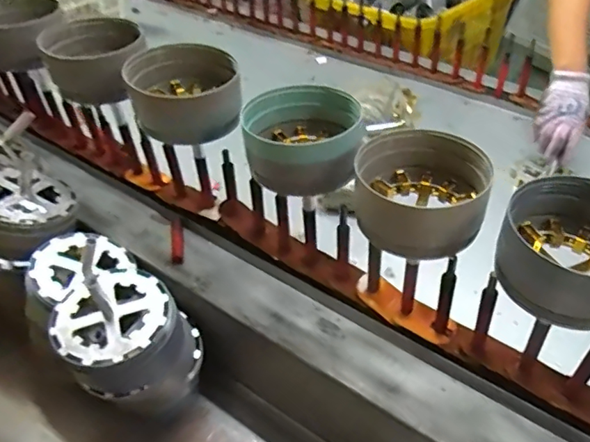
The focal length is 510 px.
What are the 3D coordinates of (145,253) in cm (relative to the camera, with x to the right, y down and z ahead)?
(-21.7, 5.0, 78.9)

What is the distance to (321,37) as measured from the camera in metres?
1.347

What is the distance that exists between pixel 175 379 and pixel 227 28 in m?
1.075

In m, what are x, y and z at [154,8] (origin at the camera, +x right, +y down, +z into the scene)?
(-0.429, -0.662, 1.712)

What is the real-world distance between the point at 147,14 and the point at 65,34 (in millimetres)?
948

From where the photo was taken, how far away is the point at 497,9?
198.3 centimetres

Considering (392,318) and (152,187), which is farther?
(152,187)

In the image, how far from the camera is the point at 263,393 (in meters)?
0.790

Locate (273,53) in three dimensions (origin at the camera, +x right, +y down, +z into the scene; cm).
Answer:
(-5.0, -43.6, 138.2)

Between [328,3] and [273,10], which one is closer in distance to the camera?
[328,3]

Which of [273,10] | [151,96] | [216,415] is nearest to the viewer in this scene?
[151,96]

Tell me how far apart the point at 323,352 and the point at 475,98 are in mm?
754

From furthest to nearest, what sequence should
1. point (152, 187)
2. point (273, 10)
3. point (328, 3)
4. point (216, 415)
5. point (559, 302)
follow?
point (273, 10) > point (328, 3) > point (152, 187) > point (216, 415) > point (559, 302)

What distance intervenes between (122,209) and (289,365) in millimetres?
389

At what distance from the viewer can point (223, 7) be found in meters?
1.514

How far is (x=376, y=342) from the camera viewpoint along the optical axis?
63.1 cm

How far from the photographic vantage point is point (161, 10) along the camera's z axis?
169.8cm

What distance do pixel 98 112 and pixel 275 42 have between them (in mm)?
661

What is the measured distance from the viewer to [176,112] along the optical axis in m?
0.642

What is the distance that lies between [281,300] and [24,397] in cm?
44.5

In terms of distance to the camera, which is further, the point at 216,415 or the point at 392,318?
the point at 216,415

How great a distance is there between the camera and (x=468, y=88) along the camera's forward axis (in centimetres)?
113.8

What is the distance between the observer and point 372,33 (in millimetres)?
1256
